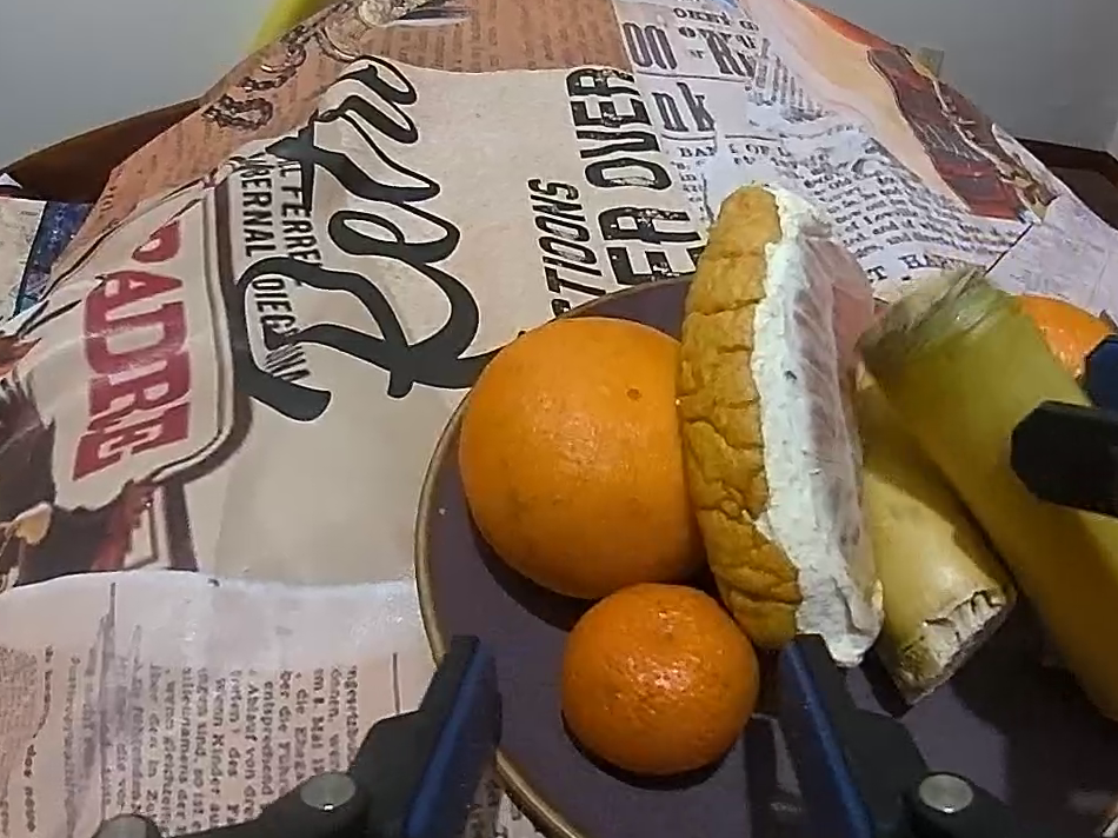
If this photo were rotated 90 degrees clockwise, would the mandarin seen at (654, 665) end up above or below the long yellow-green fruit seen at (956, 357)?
above

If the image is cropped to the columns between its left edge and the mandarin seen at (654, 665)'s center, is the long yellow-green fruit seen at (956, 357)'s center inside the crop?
no

